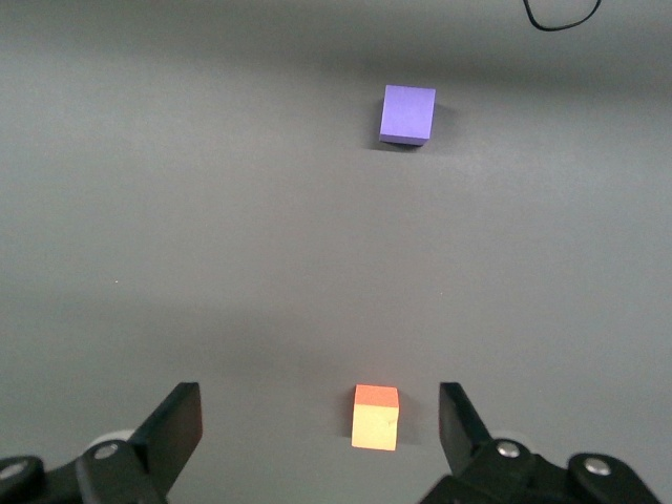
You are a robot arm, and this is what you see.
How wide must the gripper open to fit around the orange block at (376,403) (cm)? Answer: 5.8 cm wide.
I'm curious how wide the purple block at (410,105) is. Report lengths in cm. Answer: Around 6.2 cm across.
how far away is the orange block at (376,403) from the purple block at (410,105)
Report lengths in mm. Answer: It's about 395 mm.
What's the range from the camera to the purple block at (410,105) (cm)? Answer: About 50.2 cm from the camera.
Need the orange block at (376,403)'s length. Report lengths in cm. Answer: I'd put the orange block at (376,403) at 8.4 cm.
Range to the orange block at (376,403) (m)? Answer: Roughly 0.556 m.
